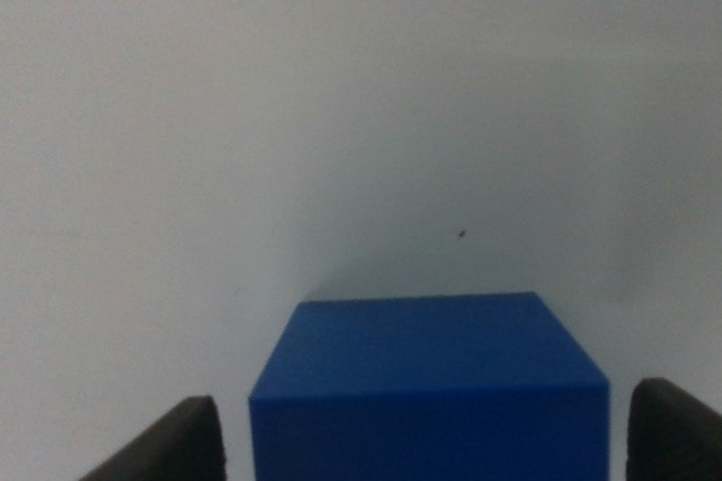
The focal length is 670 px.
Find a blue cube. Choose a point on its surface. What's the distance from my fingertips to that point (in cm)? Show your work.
Where the fingertips would meet: at (433, 442), depth ≈ 11.9 cm
Blue cube: at (430, 400), depth ≈ 9.8 cm
Ahead = object depth - fingertip depth = 9.8 - 11.9 = -2.1 cm
Right of the fingertips ≈ -0.1 cm
Down from the fingertips ≈ -1.2 cm
Straight-line distance = sqrt(ahead^2 + right^2 + down^2) = sqrt((-2.1)^2 + (-0.1)^2 + (-1.2)^2) = 2.4 cm
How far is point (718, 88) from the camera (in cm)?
14.7
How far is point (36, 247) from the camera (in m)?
0.15
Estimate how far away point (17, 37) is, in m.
0.14
